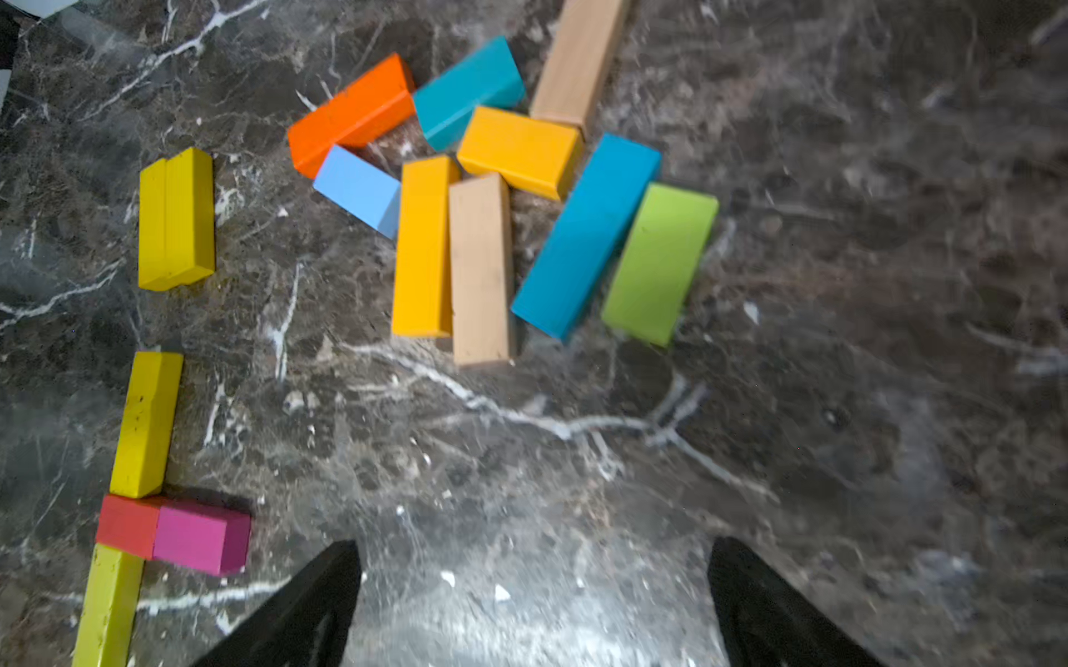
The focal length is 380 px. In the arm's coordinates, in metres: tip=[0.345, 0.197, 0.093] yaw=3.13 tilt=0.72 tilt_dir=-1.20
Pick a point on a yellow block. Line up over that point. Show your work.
Yellow block: at (532, 151)
Going straight down, the gripper lands at: (587, 497)
Gap right in the image ≈ -0.020 m
Gap up in the image ≈ 0.154 m
Image right, in the arm's axes = (cos(yaw), sin(yaw)) = (cos(3.13), sin(3.13)) = (-1.000, 0.012)
Image up, in the arm's axes = (-sin(yaw), cos(yaw)) = (-0.012, -1.000)
Move = gap right * image right + gap up * image up = -0.020 * (-1.000, 0.012) + 0.154 * (-0.012, -1.000) = (0.018, -0.154) m
New position = tip + move = (0.345, 0.197) + (0.018, -0.154) = (0.363, 0.043) m
Length of the move = sqrt(0.018^2 + (-0.154)^2) = 0.155 m
Lined up before moving (within 0.02 m)? 0.155 >= 0.02, so no
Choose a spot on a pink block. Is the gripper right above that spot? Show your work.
Pink block: at (202, 536)
Going straight down, the gripper lands at: (587, 497)
Gap right in the image ≈ -0.227 m
Gap up in the image ≈ -0.032 m
Image right, in the arm's axes = (cos(yaw), sin(yaw)) = (cos(3.13), sin(3.13)) = (-1.000, 0.012)
Image up, in the arm's axes = (-sin(yaw), cos(yaw)) = (-0.012, -1.000)
Move = gap right * image right + gap up * image up = -0.227 * (-1.000, 0.012) + (-0.032) * (-0.012, -1.000) = (0.227, 0.029) m
New position = tip + move = (0.345, 0.197) + (0.227, 0.029) = (0.572, 0.226) m
Length of the move = sqrt(0.227^2 + 0.029^2) = 0.229 m
Lined up (within 0.02 m)? 0.229 >= 0.02, so no
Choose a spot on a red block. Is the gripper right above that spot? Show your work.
Red block: at (124, 531)
Going straight down, the gripper lands at: (587, 497)
Gap right in the image ≈ -0.301 m
Gap up in the image ≈ -0.035 m
Image right, in the arm's axes = (cos(yaw), sin(yaw)) = (cos(3.13), sin(3.13)) = (-1.000, 0.012)
Image up, in the arm's axes = (-sin(yaw), cos(yaw)) = (-0.012, -1.000)
Move = gap right * image right + gap up * image up = -0.301 * (-1.000, 0.012) + (-0.035) * (-0.012, -1.000) = (0.301, 0.031) m
New position = tip + move = (0.345, 0.197) + (0.301, 0.031) = (0.646, 0.228) m
Length of the move = sqrt(0.301^2 + 0.031^2) = 0.303 m
Lined up (within 0.02 m)? 0.303 >= 0.02, so no
